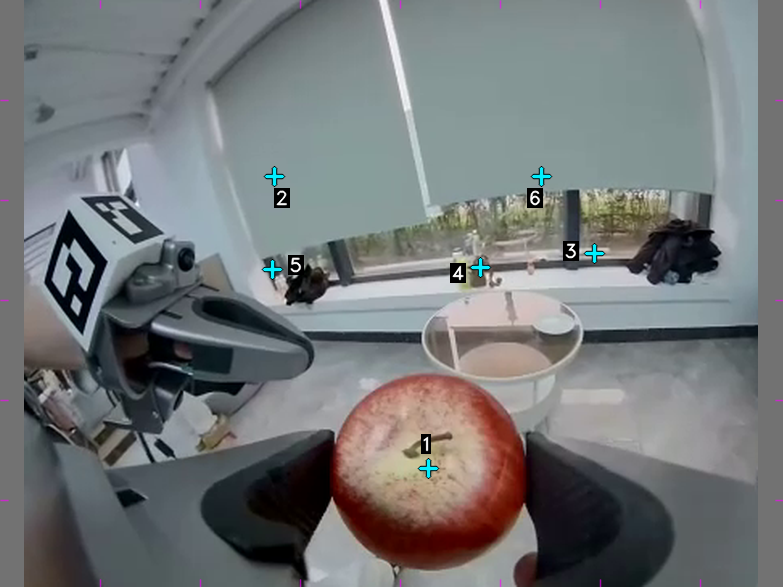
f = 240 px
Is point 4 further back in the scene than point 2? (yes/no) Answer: No
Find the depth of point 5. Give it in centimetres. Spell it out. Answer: Two hundred sixty-four centimetres
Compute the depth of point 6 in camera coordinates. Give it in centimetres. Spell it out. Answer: One hundred nineteen centimetres
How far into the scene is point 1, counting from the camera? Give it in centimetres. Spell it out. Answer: Five centimetres
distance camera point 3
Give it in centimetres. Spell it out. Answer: One hundred thirty-six centimetres
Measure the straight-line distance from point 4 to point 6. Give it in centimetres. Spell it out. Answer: Sixty-seven centimetres
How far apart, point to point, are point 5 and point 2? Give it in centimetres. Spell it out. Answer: One hundred four centimetres
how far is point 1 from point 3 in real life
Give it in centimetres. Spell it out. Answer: One hundred ninety-five centimetres
